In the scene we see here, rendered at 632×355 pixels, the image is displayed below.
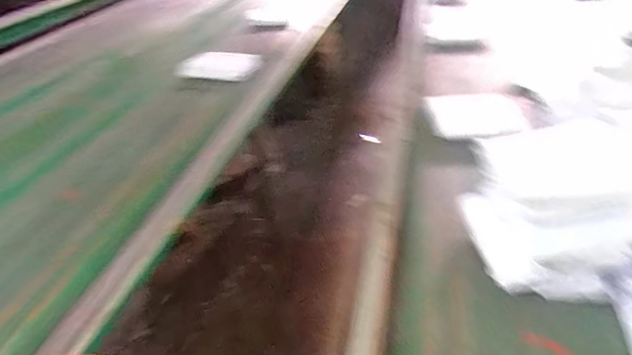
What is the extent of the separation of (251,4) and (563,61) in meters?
1.759

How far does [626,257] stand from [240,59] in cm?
132.7

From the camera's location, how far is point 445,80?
1761mm

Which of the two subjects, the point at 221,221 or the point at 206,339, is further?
the point at 221,221

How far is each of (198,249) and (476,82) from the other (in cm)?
149.5

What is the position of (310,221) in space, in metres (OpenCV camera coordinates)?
(-0.027, 0.232, 2.102)

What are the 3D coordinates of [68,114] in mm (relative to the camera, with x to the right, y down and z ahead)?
(-918, -234, 1488)

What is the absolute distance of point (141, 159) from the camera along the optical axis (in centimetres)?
108.8

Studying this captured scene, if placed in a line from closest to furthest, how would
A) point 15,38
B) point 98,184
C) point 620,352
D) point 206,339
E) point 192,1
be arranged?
point 620,352 → point 98,184 → point 206,339 → point 15,38 → point 192,1

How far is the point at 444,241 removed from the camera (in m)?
0.815

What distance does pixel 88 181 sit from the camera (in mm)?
1014

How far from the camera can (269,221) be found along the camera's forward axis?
215.3cm

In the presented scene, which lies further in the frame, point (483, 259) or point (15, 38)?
point (15, 38)

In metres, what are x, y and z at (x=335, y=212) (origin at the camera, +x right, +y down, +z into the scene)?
(0.108, 0.188, 2.174)

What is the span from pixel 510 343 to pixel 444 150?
24.68 inches

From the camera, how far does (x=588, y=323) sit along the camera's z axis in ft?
2.139

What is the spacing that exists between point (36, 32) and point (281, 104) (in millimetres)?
1403

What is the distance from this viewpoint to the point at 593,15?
6.891 feet

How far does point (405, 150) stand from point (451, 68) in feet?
2.171

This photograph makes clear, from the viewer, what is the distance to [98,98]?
1.528 meters

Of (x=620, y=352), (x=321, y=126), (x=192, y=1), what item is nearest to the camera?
(x=620, y=352)

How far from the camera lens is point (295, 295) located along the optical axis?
175.1 cm
